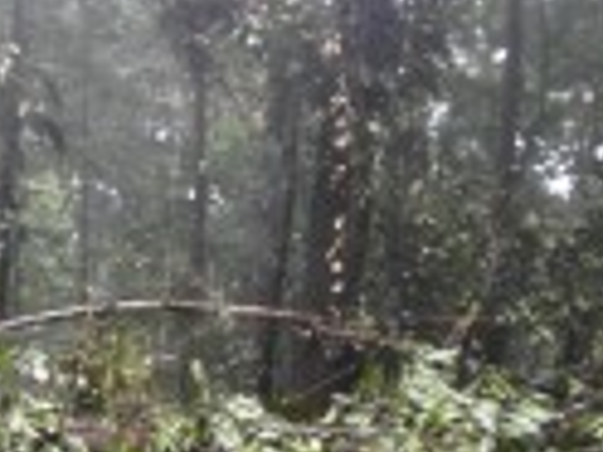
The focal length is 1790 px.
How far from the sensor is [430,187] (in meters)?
14.5

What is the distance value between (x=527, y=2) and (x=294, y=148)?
26.0 feet

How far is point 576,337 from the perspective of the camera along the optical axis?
14.3m

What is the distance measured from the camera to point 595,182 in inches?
699

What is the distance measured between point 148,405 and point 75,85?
17021 millimetres

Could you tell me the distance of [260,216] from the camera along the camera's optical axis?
21449 mm

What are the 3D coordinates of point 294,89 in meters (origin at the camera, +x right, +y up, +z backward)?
(-0.09, 1.07, -14.44)

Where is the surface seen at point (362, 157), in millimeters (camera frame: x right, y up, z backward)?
(397, 484, -13210)

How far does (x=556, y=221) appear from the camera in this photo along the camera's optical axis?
15.8m

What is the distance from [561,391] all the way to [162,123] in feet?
41.8

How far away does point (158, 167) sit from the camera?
76.8 ft

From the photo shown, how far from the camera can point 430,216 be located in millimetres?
14294

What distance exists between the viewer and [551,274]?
14988mm

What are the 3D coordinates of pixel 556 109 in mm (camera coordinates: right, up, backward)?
(2728, 1292, -21078)

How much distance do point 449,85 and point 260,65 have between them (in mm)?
5514

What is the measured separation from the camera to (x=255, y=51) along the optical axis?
13.9 m

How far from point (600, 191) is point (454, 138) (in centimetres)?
374
